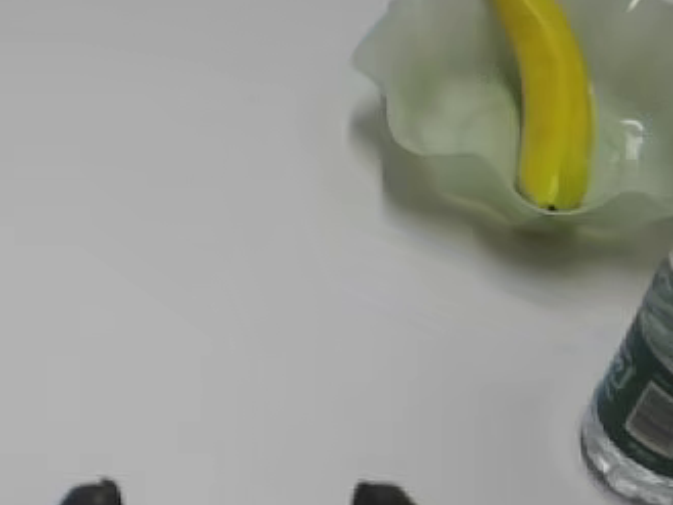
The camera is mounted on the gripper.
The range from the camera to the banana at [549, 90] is 22.1 inches.
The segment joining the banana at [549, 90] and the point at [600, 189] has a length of 2.3 inches.
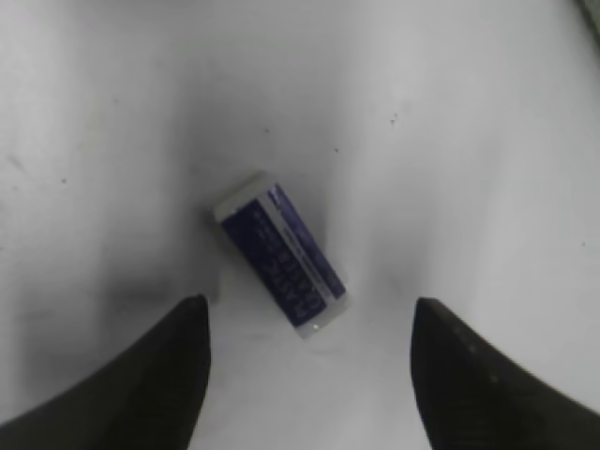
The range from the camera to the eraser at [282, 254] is 5.2 inches.
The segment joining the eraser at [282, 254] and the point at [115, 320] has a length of 2.1 inches.
